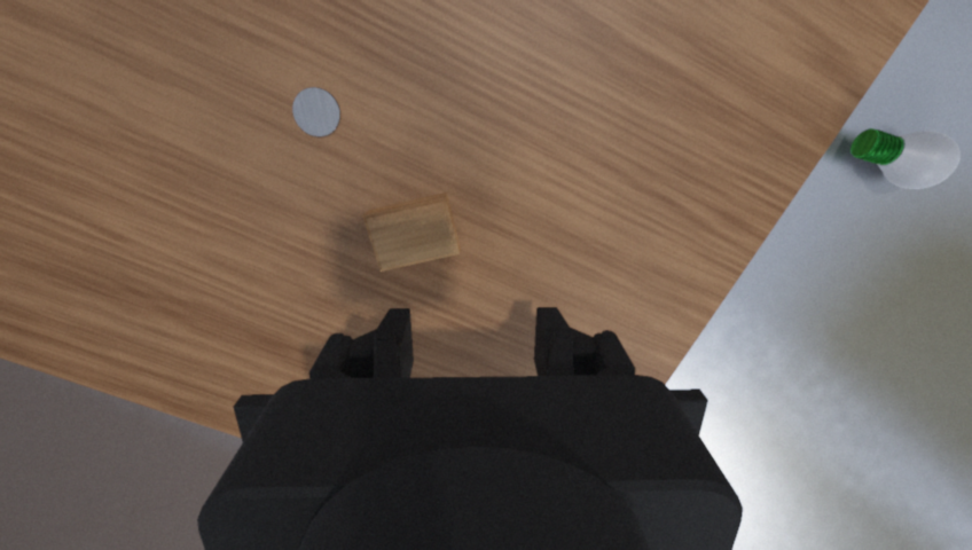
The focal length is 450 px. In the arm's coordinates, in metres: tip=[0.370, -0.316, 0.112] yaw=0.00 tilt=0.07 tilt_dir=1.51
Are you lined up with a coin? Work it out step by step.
Coin: at (316, 111)
Spot straight below the gripper: (473, 300)
Error right in the image ≈ -0.061 m
Error up in the image ≈ 0.082 m
Image right, in the arm's axes = (cos(yaw), sin(yaw)) = (cos(0.00), sin(0.00)) = (1.000, 0.000)
Image up, in the arm's axes = (-sin(yaw), cos(yaw)) = (0.000, 1.000)
Move = error right · image right + error up · image up = -0.061 · (1.000, 0.000) + 0.082 · (0.000, 1.000) = (-0.061, 0.082) m
New position = tip + move = (0.370, -0.316) + (-0.061, 0.082) = (0.309, -0.234) m
Length of the move = √((-0.061)² + 0.082²) = 0.102 m
Lined up (within 0.02 m)? 0.102 ≥ 0.02, so no
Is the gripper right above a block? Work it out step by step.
Block: at (413, 232)
Spot straight below the gripper: (473, 300)
Error right in the image ≈ -0.024 m
Error up in the image ≈ 0.036 m
Image right, in the arm's axes = (cos(yaw), sin(yaw)) = (cos(0.00), sin(0.00)) = (1.000, 0.000)
Image up, in the arm's axes = (-sin(yaw), cos(yaw)) = (0.000, 1.000)
Move = error right · image right + error up · image up = -0.024 · (1.000, 0.000) + 0.036 · (0.000, 1.000) = (-0.024, 0.036) m
New position = tip + move = (0.370, -0.316) + (-0.024, 0.036) = (0.346, -0.280) m
Length of the move = √((-0.024)² + 0.036²) = 0.043 m
Lined up (within 0.02 m)? 0.043 ≥ 0.02, so no
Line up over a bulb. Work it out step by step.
Bulb: at (909, 156)
Spot straight below the gripper: (473, 300)
Error right in the image ≈ 0.170 m
Error up in the image ≈ 0.066 m
Image right, in the arm's axes = (cos(yaw), sin(yaw)) = (cos(0.00), sin(0.00)) = (1.000, 0.000)
Image up, in the arm's axes = (-sin(yaw), cos(yaw)) = (0.000, 1.000)
Move = error right · image right + error up · image up = 0.170 · (1.000, 0.000) + 0.066 · (0.000, 1.000) = (0.170, 0.066) m
New position = tip + move = (0.370, -0.316) + (0.170, 0.066) = (0.540, -0.250) m
Length of the move = √(0.170² + 0.066²) = 0.182 m
Lined up before moving (within 0.02 m)? 0.182 ≥ 0.02, so no
